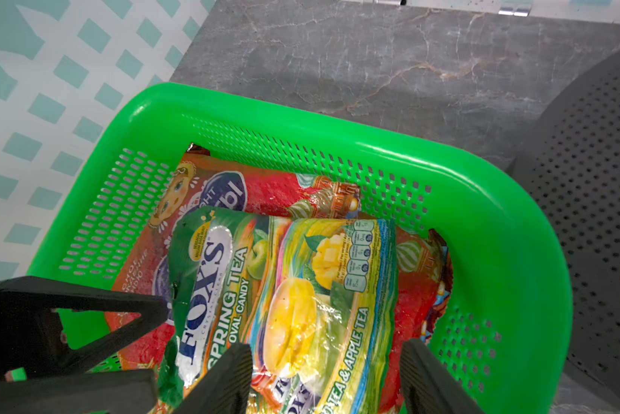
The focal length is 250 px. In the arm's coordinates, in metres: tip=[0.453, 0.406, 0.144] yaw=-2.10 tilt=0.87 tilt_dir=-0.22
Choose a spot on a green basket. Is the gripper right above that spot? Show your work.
Green basket: at (499, 343)
Spot straight below the gripper: (357, 349)
Offset right in the image ≈ 0.067 m
Offset up in the image ≈ 0.006 m
Image right, in the arm's axes = (cos(yaw), sin(yaw)) = (cos(-2.10), sin(-2.10)) = (-0.505, -0.863)
Image up, in the arm's axes = (-sin(yaw), cos(yaw)) = (0.863, -0.505)
Move = offset right × image right + offset up × image up = 0.067 × (-0.505, -0.863) + 0.006 × (0.863, -0.505) = (-0.029, -0.061) m
Goal = tip + move = (0.453, 0.406) + (-0.029, -0.061) = (0.424, 0.345) m
Distance to move = √((-0.029)² + (-0.061)²) = 0.068 m
Lined up (within 0.02 m)? 0.068 ≥ 0.02, so no
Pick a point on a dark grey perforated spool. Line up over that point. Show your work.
Dark grey perforated spool: at (602, 168)
Spot straight below the gripper: (357, 349)
Offset right in the image ≈ 0.132 m
Offset up in the image ≈ 0.085 m
Image right, in the arm's axes = (cos(yaw), sin(yaw)) = (cos(-2.10), sin(-2.10)) = (-0.505, -0.863)
Image up, in the arm's axes = (-sin(yaw), cos(yaw)) = (0.863, -0.505)
Move = offset right × image right + offset up × image up = 0.132 × (-0.505, -0.863) + 0.085 × (0.863, -0.505) = (0.007, -0.157) m
Goal = tip + move = (0.453, 0.406) + (0.007, -0.157) = (0.460, 0.249) m
Distance to move = √(0.007² + (-0.157)²) = 0.157 m
Lined up before moving (within 0.02 m)? 0.157 ≥ 0.02, so no
